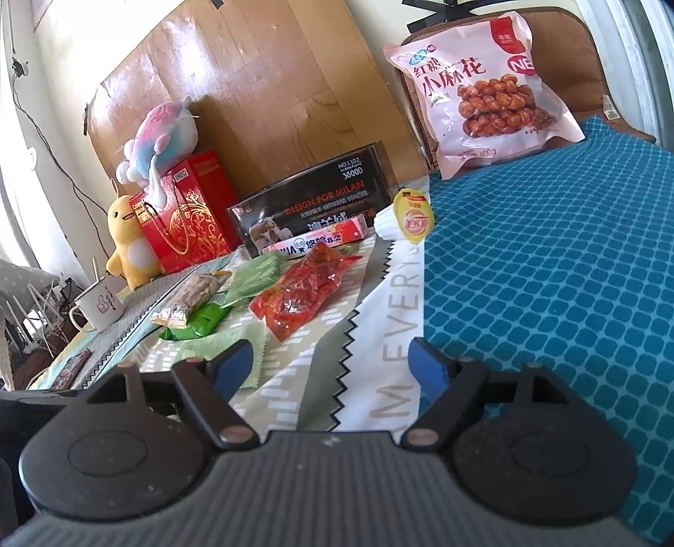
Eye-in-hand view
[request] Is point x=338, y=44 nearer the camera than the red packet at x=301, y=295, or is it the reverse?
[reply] The red packet at x=301, y=295.
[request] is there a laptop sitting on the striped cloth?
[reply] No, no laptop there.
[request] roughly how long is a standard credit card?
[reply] About 8.6 cm
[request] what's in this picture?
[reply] A robot gripper faces a cloth-covered surface with snack packets, a small cup with a yellow lid, a black box, a red gift bag, plush toys and a mug, with a big bag of snacks on the right.
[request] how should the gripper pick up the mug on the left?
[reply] Grip it gently by the handle or rim and keep it upright in case there's something in it.
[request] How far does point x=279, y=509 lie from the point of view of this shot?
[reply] 3.8 centimeters.
